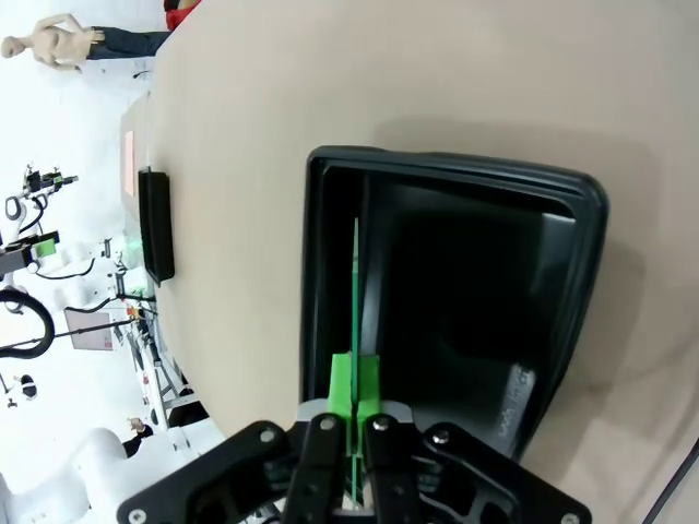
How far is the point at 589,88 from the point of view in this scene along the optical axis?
107 mm

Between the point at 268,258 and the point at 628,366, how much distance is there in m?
0.26

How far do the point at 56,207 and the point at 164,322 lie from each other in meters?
2.54

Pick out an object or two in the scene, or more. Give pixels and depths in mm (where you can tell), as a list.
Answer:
- tray (481, 317): 158 mm
- BCB (355, 294)

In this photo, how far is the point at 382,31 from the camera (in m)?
0.18

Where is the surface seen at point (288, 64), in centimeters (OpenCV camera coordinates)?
(-4.3, -14.8, 24.9)

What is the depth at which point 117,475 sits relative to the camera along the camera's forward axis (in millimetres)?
584

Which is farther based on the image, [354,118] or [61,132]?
[61,132]

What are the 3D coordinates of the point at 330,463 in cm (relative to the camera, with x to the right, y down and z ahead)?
(-0.5, 4.6, 8.6)

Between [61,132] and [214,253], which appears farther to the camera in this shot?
[61,132]

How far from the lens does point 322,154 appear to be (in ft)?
0.57

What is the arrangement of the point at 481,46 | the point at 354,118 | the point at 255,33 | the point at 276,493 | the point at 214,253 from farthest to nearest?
1. the point at 214,253
2. the point at 255,33
3. the point at 354,118
4. the point at 481,46
5. the point at 276,493

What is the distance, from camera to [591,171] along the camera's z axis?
0.373 ft

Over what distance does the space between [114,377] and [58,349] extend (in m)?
0.54

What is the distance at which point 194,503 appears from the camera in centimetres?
7.4

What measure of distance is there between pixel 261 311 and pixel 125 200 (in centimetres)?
224.8

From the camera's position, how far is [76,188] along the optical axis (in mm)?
2453

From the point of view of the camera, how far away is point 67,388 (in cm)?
249.9
